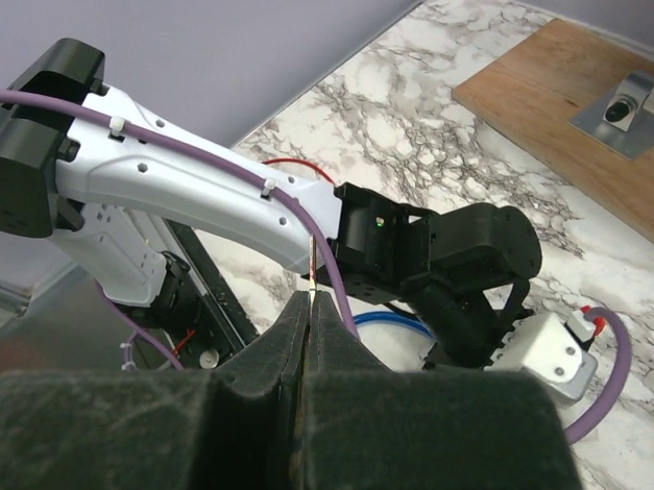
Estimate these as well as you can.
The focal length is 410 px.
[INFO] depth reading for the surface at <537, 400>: 3 centimeters
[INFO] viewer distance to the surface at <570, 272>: 49 centimeters
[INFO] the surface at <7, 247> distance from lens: 69 centimeters
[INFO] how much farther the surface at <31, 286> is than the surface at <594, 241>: 25 centimeters
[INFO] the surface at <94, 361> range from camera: 64 centimeters
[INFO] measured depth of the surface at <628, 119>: 51 centimeters
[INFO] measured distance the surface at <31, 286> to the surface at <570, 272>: 88 centimeters
